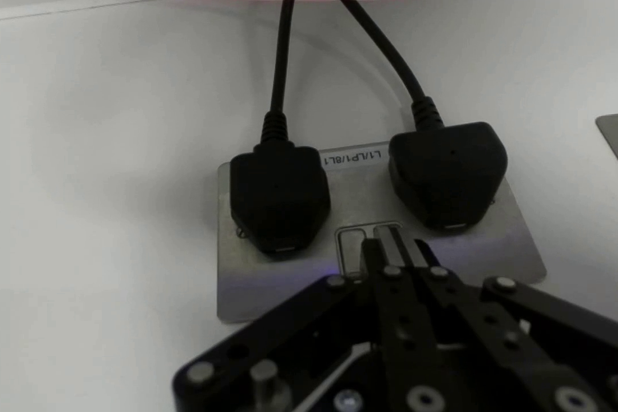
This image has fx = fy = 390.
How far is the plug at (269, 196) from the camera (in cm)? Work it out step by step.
Physical size ≈ 5.1 cm
Edge pixels: (240, 227), (316, 150)
Size in pixels = √((316 − 240)² + (227 − 150)²) = 108 px
Distance = focal length × physical size ÷ size in pixels = 390 × 5.1 ÷ 108 = 18.4 cm
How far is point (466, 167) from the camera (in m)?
0.172
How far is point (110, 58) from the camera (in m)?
0.266
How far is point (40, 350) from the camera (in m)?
0.174
